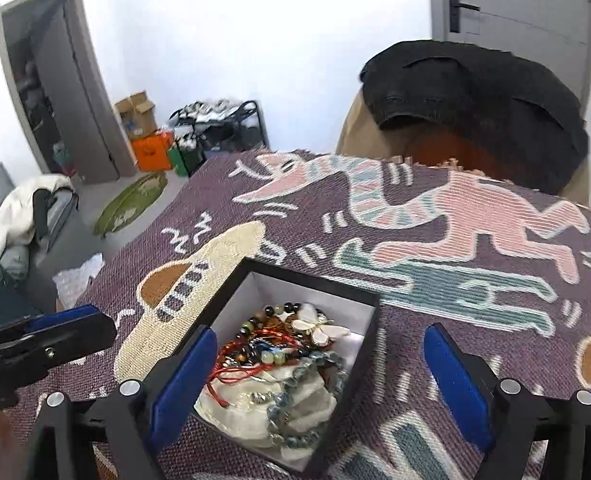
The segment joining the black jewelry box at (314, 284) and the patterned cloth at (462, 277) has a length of 144 mm.
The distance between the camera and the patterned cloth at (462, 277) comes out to 236 mm.
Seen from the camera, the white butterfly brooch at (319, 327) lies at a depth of 197 mm.
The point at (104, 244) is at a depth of 1703 mm.
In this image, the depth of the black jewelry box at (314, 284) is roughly 198 mm.
